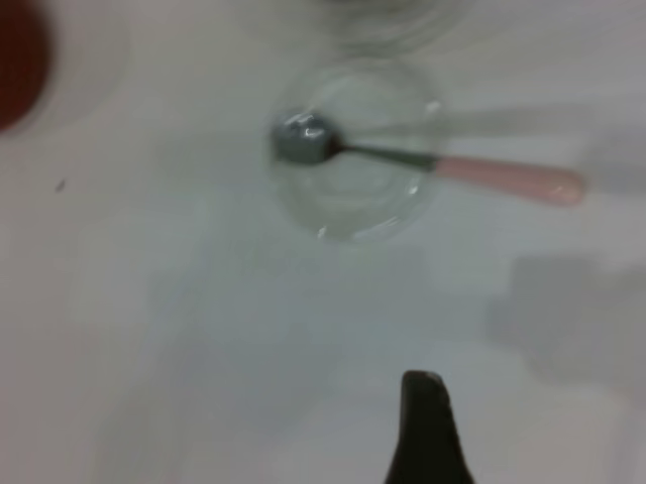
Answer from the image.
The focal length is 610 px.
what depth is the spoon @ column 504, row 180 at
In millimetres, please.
252 mm
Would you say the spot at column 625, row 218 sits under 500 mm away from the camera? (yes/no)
Yes
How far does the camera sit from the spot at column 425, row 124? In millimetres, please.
296 mm
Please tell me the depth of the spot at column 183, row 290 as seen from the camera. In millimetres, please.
345 mm
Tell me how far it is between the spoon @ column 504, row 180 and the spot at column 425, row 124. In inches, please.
2.4 in
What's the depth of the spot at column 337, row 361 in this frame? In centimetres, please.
31.6 cm
